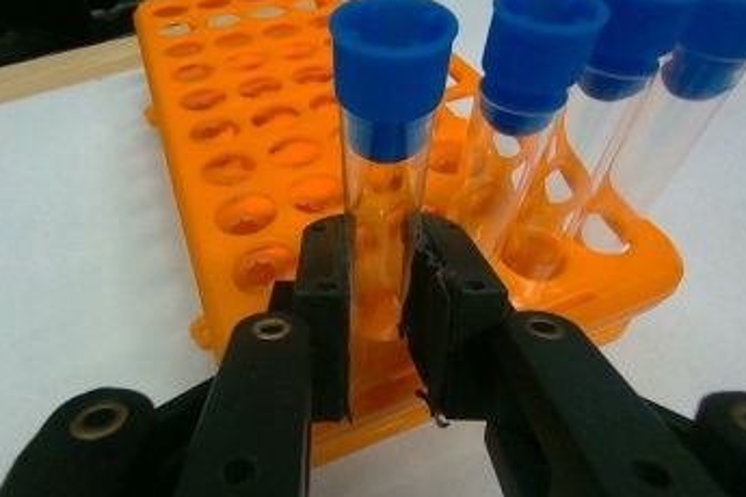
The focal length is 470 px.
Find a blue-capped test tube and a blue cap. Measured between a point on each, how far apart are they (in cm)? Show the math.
Blue-capped test tube: at (394, 29), depth ≈ 5.8 cm
Blue cap: at (550, 18), depth ≈ 7.0 cm
Gap across the image ≈ 2.6 cm
Depth gap = 7.0 − 5.8 = 1.2 cm
Total distance = √(gap across the image² + depth gap²) = √(2.6² + 1.2²) = 2.9 cm
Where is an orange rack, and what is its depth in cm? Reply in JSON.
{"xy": [234, 39], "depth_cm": 21.7}
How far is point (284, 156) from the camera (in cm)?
16.0
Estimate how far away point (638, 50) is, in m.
0.08
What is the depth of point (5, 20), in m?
1.47
